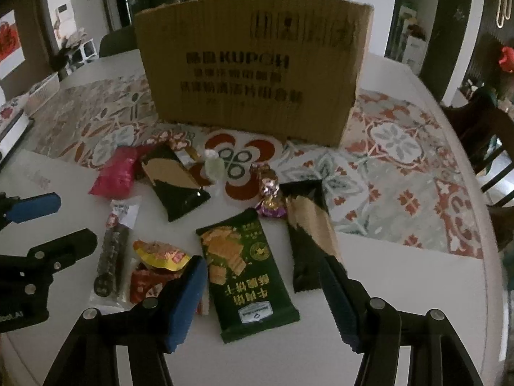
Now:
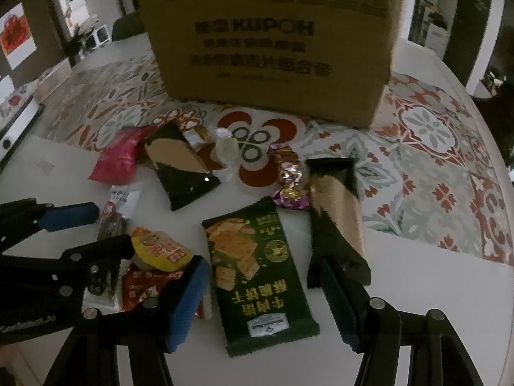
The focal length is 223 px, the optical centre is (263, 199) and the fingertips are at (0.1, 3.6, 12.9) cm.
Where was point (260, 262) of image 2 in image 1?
[246, 260]
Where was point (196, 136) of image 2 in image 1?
[187, 156]
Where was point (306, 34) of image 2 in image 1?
[282, 67]
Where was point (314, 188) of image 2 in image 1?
[289, 203]
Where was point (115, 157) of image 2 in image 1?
[114, 174]
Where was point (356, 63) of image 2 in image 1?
[325, 91]
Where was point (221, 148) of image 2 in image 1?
[210, 167]
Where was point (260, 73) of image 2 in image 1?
[243, 100]
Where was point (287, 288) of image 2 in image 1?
[270, 281]
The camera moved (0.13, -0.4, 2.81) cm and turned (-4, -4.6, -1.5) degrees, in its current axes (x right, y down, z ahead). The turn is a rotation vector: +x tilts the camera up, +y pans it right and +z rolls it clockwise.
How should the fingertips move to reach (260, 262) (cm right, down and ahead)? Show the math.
In image 1: (246, 260)
Lens distortion: small
Without the rotation = (246, 260) rotated by (4, 4.6, 1.5) degrees = (263, 243)
Shift in y = 243 - 262 = -19 px
Pixels from centre = 243 - 199 = 44 px
Depth = (focal length · move down - pixels from centre · move ahead) / shift = (223 · (-0.4) - 44 · 2.81) / (-19) = (-89.2 - 123.64) / (-19) = -212.84 / (-19) = 11.2 cm
Right of the camera = (x - centre x) · depth / focal length = (260 - 263) · 11.2 / 223 = -0.2 cm
Down from the camera = (y - centre y) · depth / focal length = (262 - 199) · 11.2 / 223 = 3.2 cm
Offset = (right, down, depth) - fingertips = (-0.2, 3.2, 11.2) - (0.1, 3.6, 12.9) = (-0.3, -0.4, -1.7) cm
Would closing now pinch that exact spot? yes
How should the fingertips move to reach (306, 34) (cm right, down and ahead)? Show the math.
In image 1: (282, 67)
Lens distortion: too large to triangulate
Depth ≈ 12.5 cm
Right of the camera ≈ 3.1 cm
Down from the camera ≈ -11.7 cm
Offset = (right, down, depth) - fingertips = (3.1, -11.7, 12.5) - (0.1, 3.6, 12.9) = (3.0, -15.3, -0.4) cm
Would closing now pinch that exact spot? no
